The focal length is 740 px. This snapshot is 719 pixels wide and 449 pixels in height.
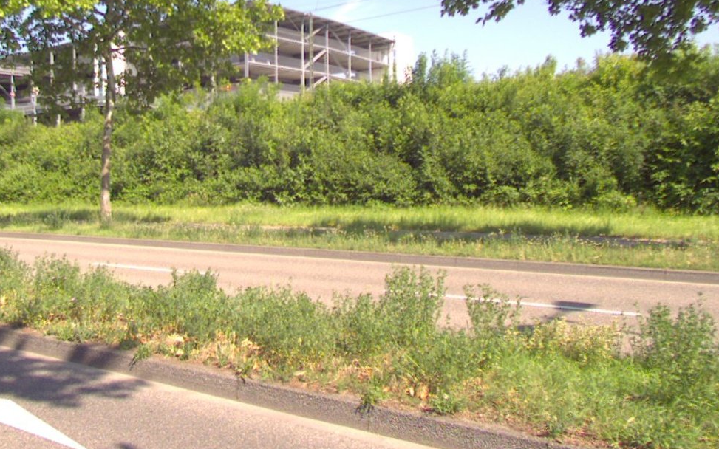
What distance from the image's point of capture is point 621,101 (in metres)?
27.9

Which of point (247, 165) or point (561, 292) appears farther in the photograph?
point (247, 165)

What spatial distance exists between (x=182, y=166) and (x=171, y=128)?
509cm

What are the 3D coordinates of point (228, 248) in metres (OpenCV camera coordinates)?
(-2.74, 0.49, 15.33)

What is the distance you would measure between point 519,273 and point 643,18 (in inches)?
263

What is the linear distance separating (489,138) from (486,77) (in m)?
4.64

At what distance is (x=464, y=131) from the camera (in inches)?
1118

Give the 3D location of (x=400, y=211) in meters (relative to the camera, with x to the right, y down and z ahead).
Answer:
(1.25, -0.42, 24.70)

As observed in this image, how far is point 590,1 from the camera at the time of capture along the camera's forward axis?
15.9m

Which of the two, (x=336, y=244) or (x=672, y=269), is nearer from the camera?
(x=672, y=269)

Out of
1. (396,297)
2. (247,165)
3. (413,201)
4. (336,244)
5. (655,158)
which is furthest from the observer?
(247,165)

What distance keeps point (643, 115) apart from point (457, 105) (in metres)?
7.97

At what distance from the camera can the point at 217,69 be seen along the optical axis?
68.0 feet

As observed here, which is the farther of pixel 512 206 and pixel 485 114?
pixel 485 114

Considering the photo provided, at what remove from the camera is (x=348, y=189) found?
28.5m

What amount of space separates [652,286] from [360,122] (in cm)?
2204

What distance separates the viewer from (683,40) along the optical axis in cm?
1599

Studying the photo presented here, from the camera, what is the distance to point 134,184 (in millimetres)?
35022

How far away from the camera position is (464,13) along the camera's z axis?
14411 mm

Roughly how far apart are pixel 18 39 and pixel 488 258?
16.5m

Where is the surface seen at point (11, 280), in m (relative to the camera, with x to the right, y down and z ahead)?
(-4.28, 0.70, 8.58)

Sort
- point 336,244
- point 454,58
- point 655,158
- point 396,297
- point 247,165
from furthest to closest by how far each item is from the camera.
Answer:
point 454,58
point 247,165
point 655,158
point 336,244
point 396,297

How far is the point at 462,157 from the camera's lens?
26.9m
